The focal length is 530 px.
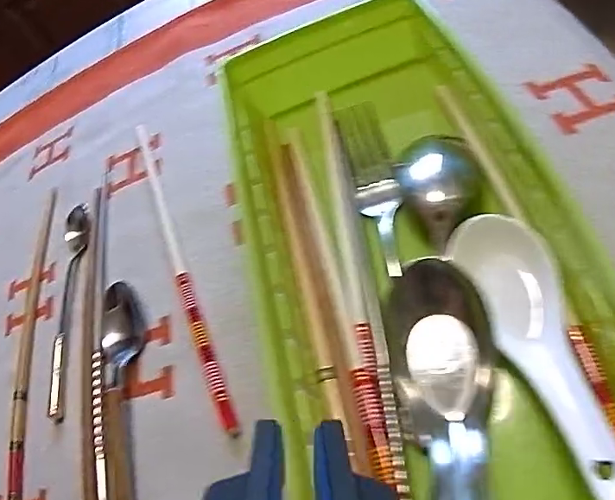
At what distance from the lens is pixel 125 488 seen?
0.213 meters

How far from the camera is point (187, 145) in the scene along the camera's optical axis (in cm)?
33.0

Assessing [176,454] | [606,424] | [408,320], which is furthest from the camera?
[176,454]

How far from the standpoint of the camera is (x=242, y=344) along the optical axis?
235 mm

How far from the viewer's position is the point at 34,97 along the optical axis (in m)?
0.496

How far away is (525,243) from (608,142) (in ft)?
0.268

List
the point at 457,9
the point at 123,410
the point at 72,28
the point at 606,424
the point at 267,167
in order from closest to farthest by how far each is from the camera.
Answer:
the point at 606,424
the point at 123,410
the point at 267,167
the point at 457,9
the point at 72,28

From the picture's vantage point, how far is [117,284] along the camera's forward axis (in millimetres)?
268

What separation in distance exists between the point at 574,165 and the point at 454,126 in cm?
6.3

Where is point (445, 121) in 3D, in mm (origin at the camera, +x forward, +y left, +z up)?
(261, -71, 67)

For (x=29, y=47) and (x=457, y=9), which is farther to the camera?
(x=29, y=47)

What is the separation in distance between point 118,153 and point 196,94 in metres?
0.069

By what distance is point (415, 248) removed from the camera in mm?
226

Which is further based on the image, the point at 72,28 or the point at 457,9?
the point at 72,28

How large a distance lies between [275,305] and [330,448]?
3.53 inches

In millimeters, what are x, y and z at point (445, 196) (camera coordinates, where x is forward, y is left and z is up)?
(217, -58, 23)

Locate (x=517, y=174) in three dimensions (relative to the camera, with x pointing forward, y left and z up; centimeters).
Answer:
(20.4, -8.6, 3.2)

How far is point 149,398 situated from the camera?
0.236 metres

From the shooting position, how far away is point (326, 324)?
21.2 cm

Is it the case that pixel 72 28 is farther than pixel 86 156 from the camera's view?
Yes

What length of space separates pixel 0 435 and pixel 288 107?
260mm

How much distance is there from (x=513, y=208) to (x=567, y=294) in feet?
0.150

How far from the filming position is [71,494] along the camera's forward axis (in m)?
0.222
